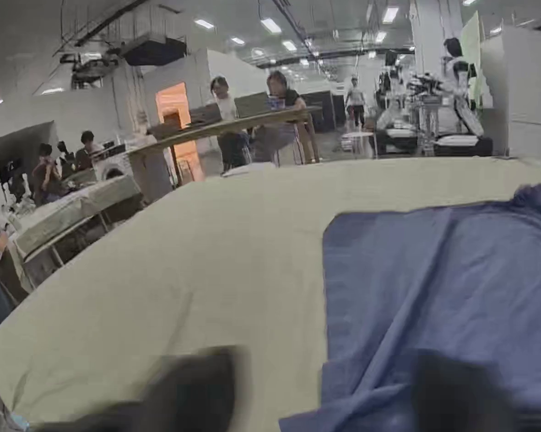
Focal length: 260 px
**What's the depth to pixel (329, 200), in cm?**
about 65.1 cm

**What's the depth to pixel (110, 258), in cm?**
about 61.2 cm

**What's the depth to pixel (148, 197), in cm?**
about 242.5 cm

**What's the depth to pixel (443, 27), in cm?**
about 380.6 cm

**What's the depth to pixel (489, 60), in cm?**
about 219.5 cm

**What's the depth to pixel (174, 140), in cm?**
about 206.9 cm

